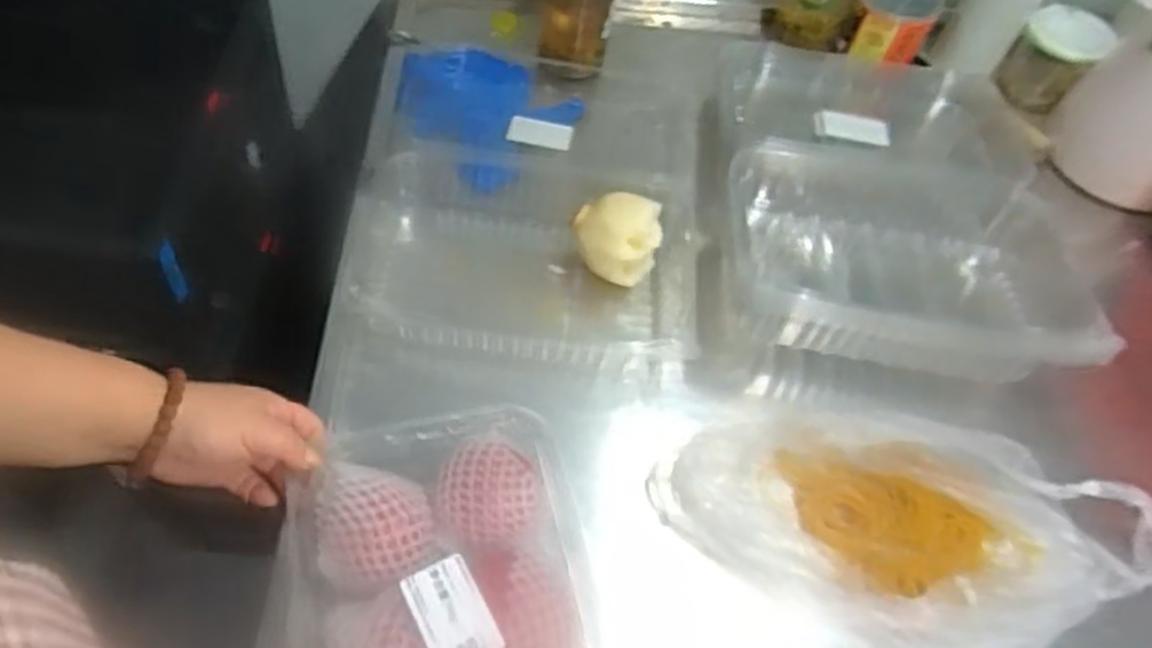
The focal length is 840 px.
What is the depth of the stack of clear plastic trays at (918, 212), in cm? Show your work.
Endpoints: (721, 232), (1093, 234)
Real span: about 33.4 cm
Span in pixels = sqrt((1093 - 721)^2 + (234 - 232)^2) = 372 px
Distance = focal length * real span / span in pixels = 840 * 33.4 / 372 = 75.4 cm
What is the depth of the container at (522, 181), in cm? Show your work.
Endpoints: (341, 252), (697, 252)
Real span: about 32.4 cm
Span in pixels = 697 - 341 = 356 px
Distance = focal length * real span / span in pixels = 840 * 32.4 / 356 = 76.4 cm
